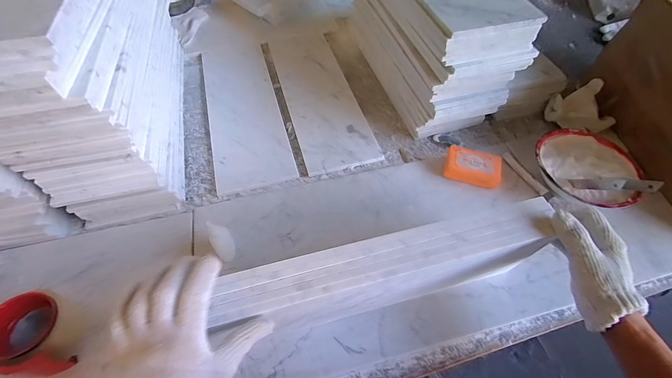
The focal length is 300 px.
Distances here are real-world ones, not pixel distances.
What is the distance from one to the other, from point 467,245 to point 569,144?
0.374m

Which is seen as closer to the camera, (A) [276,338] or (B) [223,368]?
(B) [223,368]

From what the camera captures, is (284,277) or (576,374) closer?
(284,277)

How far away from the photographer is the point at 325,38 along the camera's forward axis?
0.829 m

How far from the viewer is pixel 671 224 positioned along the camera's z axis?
51.6 centimetres

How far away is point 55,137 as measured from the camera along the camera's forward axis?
370mm

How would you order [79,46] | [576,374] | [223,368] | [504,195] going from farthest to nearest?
[576,374]
[504,195]
[79,46]
[223,368]

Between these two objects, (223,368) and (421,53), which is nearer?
(223,368)

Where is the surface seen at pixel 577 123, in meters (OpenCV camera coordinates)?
(0.478, -0.131, 0.602)

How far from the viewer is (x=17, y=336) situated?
1.328 ft

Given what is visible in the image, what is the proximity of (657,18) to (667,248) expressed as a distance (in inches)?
15.38

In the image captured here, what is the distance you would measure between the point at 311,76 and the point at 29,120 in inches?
20.92

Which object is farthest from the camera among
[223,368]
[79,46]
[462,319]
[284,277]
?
[462,319]

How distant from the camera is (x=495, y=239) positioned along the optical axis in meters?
0.340

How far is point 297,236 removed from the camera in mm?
504

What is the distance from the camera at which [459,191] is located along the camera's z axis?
544 mm

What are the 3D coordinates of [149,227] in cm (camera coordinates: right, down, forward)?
(-32.1, 6.7, 52.3)

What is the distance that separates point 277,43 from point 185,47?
23.8 cm

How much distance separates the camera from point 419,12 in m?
0.493

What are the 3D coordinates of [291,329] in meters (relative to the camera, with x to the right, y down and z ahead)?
(-0.062, 0.197, 0.428)

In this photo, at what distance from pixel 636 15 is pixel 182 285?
877mm

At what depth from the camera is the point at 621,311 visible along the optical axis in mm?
295

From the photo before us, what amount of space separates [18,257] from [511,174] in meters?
0.844
